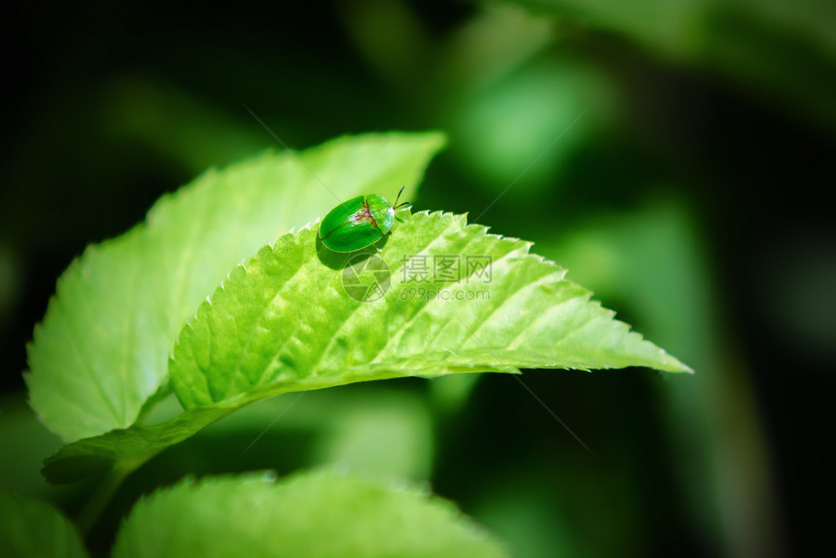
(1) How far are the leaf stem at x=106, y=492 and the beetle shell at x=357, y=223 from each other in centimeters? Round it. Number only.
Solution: 3
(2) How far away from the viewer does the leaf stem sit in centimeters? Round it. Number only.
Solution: 6
